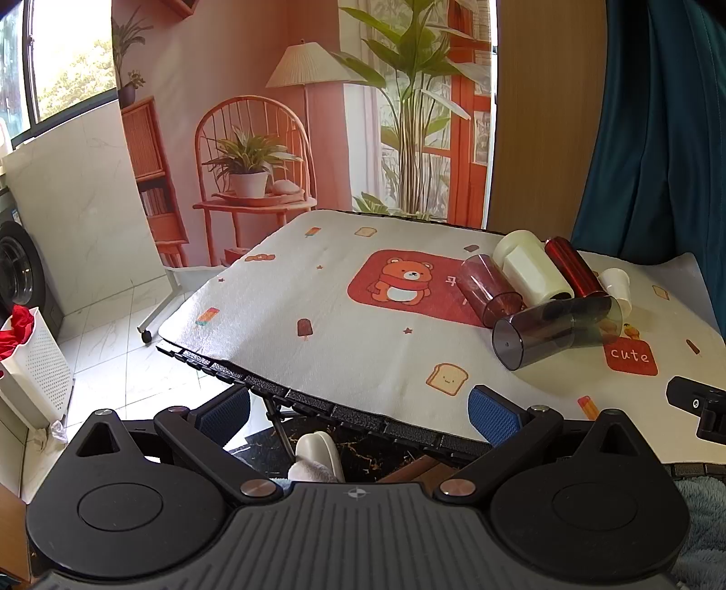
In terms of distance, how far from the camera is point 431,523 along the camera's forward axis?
50mm

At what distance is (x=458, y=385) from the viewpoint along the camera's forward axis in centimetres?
36.9

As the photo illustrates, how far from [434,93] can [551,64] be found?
0.309 metres

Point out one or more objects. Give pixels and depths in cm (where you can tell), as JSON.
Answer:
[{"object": "smoky grey cup", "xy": [531, 338], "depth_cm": 34.7}, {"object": "white bin", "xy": [32, 359]}, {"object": "dark green cup", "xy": [595, 320], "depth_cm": 36.0}, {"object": "red cup", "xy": [574, 268], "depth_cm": 46.5}, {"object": "cream cup", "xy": [533, 268], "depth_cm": 43.5}, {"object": "small white cup", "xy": [617, 284], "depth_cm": 41.8}]

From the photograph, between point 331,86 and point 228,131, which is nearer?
point 331,86

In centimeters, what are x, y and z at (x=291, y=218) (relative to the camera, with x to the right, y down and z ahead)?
(-20.7, -27.7, 101.5)

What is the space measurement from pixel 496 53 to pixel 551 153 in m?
0.290

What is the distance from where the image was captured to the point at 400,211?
0.935 m

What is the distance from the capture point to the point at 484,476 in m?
0.063

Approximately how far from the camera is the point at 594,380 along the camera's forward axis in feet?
1.138

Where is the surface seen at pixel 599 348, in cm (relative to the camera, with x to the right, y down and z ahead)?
(33.9, 5.8, 38.8)

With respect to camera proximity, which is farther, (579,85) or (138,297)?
(138,297)

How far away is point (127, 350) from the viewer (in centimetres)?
114.6

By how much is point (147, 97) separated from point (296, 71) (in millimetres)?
546

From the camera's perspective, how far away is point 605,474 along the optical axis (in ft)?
0.175

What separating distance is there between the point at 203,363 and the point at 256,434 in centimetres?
55.0

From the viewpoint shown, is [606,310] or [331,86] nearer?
[606,310]

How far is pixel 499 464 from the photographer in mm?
67
